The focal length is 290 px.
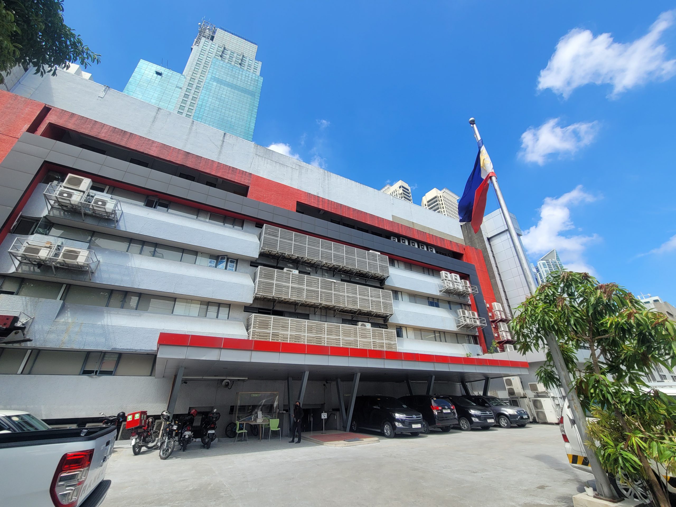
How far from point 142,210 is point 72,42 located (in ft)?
29.6

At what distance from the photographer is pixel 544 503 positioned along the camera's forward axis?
15.7 feet

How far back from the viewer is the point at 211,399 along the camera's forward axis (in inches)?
613

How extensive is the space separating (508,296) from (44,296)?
3859 centimetres

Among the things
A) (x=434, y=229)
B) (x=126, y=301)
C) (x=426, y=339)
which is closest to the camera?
(x=126, y=301)

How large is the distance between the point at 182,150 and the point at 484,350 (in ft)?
93.1

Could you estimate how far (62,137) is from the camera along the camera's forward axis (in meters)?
17.1

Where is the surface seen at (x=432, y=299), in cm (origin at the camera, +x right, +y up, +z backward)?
(843, -410, -2612)

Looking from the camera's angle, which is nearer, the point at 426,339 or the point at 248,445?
the point at 248,445

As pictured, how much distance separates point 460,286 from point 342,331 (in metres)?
12.9

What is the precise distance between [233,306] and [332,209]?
35.2ft

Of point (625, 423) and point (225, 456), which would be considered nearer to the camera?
point (625, 423)

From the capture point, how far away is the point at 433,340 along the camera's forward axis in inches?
945

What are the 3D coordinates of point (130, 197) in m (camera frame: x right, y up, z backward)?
(-12.05, 3.28, -17.08)

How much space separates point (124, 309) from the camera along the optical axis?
14.4 meters

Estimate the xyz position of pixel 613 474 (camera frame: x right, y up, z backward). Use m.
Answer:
(4.34, -3.49, -4.62)

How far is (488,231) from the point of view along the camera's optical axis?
3753cm

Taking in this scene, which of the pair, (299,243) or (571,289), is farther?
(299,243)

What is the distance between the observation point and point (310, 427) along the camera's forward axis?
16969 mm

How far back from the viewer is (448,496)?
523 cm

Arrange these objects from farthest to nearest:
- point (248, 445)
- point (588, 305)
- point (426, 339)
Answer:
point (426, 339), point (248, 445), point (588, 305)

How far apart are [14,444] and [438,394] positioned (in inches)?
775

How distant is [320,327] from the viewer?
58.6 ft
